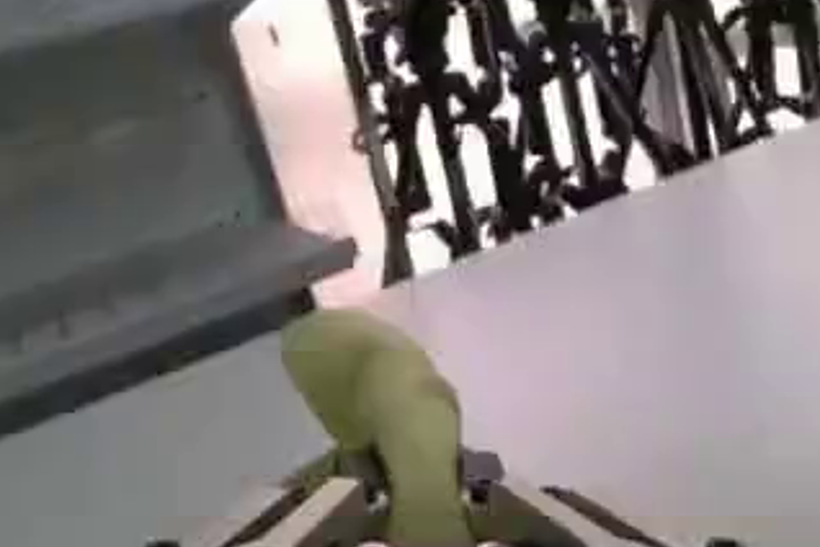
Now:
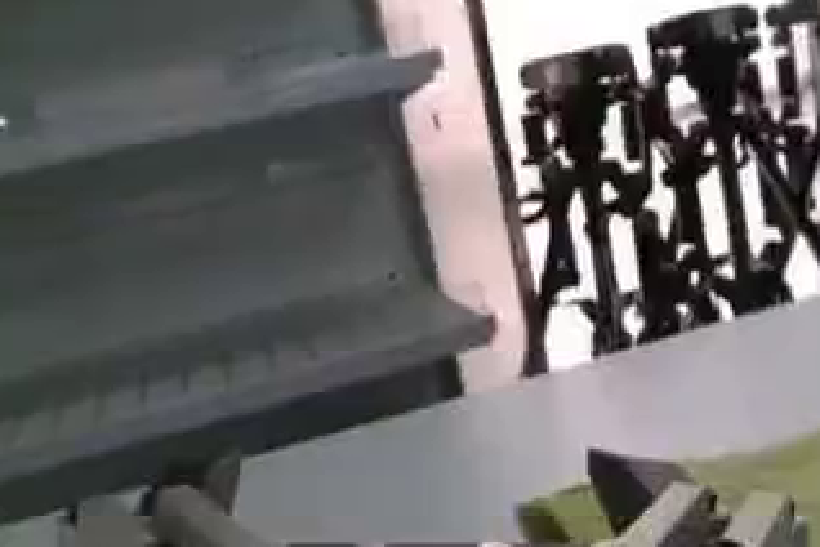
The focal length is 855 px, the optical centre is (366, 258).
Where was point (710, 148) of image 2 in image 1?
[550, 57]
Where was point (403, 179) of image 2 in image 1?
[240, 106]
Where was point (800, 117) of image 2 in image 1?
[628, 27]
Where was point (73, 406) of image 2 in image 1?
out of view
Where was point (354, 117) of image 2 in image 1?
[179, 37]
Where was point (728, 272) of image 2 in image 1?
[574, 181]
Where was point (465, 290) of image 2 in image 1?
[313, 223]
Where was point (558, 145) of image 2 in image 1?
[401, 61]
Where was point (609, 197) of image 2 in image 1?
[457, 110]
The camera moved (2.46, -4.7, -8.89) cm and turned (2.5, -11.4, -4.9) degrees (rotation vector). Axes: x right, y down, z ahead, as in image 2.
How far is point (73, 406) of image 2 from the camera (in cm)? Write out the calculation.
In image 1: out of view, so can't triangulate
Depth ≈ 117.4 cm
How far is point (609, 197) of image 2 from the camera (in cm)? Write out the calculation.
In image 1: (457, 110)
Lens distortion: small
With the camera's turn undone = (457, 110) rotated by (-2.5, 11.4, 4.9) degrees = (645, 159)
Disparity in y = 159 - 197 = -38 px
Pixels from centre = 159 - 258 = -99 px
Depth = (focal length · move down - pixels from centre · move ahead) / disparity = (855 · (-4.7) - (-99) · (-8.89)) / (-38) = (-4018.5 - 880.11) / (-38) = -4898.61 / (-38) = 128.9 cm
